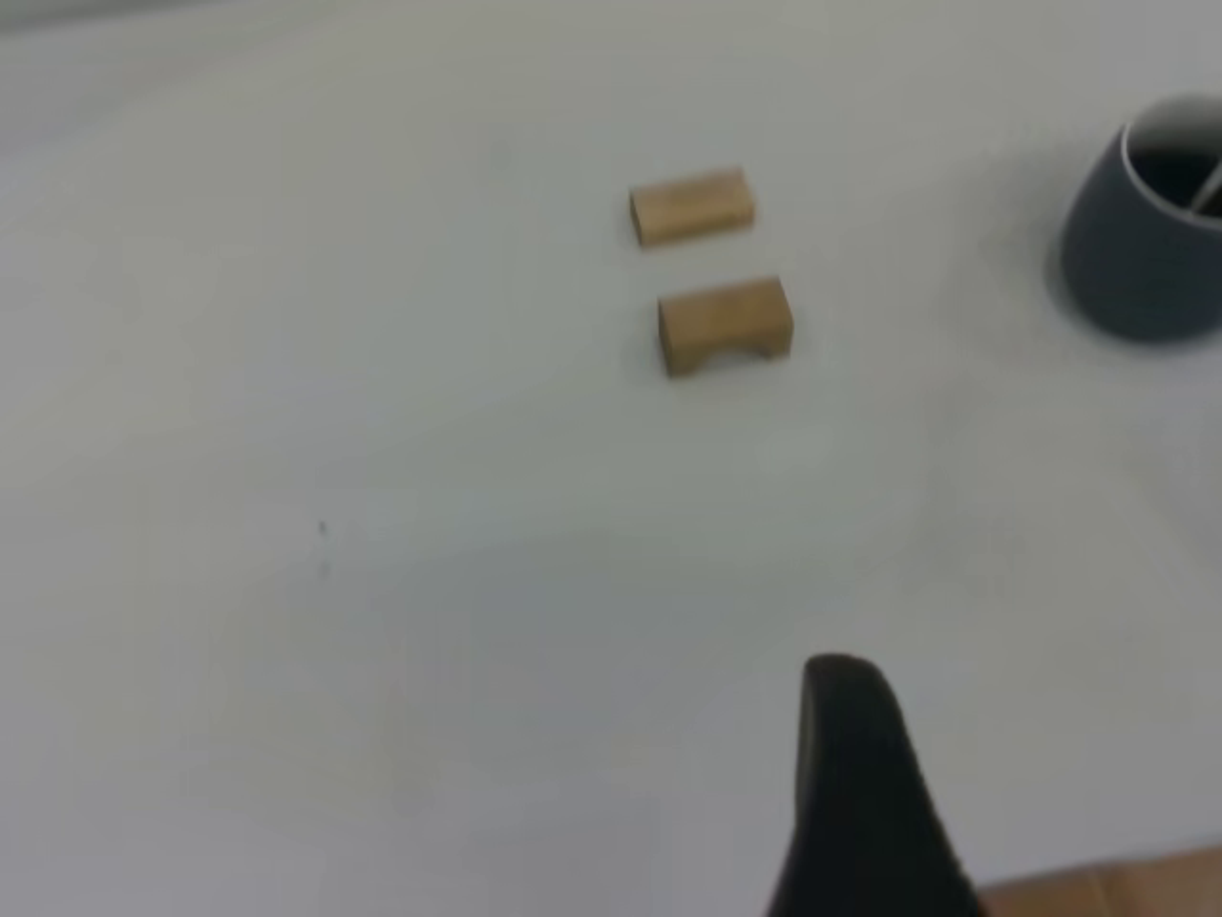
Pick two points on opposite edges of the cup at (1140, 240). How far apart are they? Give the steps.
True size ≈ 10.7 cm
Edges: (1140, 115), (1140, 342)
Apparent size = 342 - 115 = 227 px
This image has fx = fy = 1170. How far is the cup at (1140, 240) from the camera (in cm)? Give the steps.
Distance from the camera = focal length · true size / apparent size = 1170 · 10.7 / 227 = 55.1 cm
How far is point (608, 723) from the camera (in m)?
0.493
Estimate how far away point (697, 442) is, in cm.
55.7
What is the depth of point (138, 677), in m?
0.513
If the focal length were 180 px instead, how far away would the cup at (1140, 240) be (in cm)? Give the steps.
Distance from the camera = focal length · true size / apparent size = 180 · 10.7 / 227 = 8.5 cm
